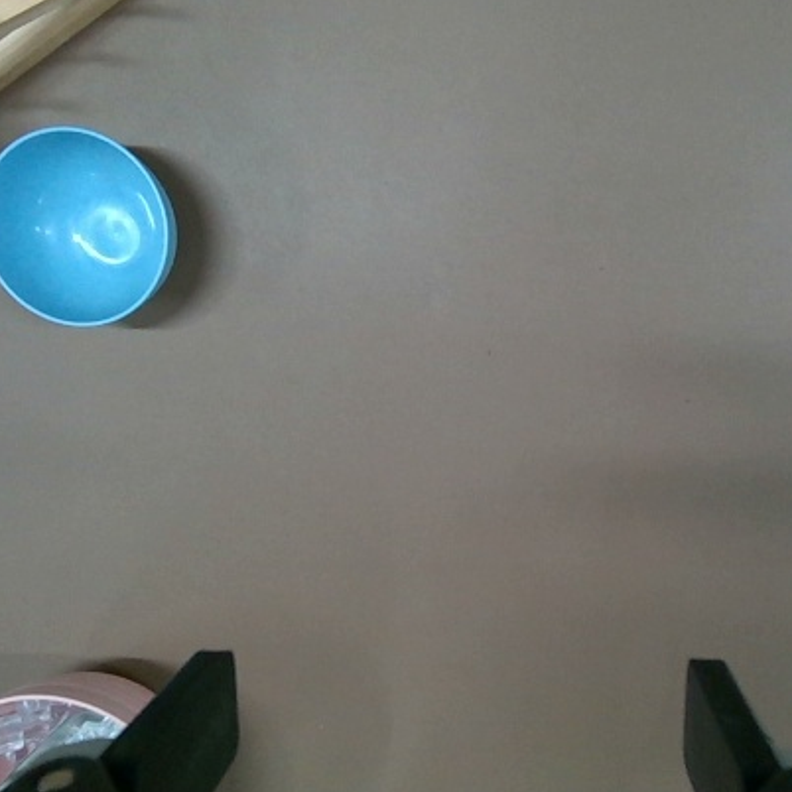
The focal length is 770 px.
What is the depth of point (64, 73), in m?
0.56
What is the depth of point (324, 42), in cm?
54.9
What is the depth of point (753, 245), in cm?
57.0
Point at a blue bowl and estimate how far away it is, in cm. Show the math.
Position in the image: (77, 223)
Endpoints: (8, 292), (139, 161)
Apparent size = √((139 - 8)² + (292 - 161)²) = 185 px
True size ≈ 13.3 cm
Depth = focal length × true size / apparent size = 770 × 13.3 / 185 = 55.4 cm
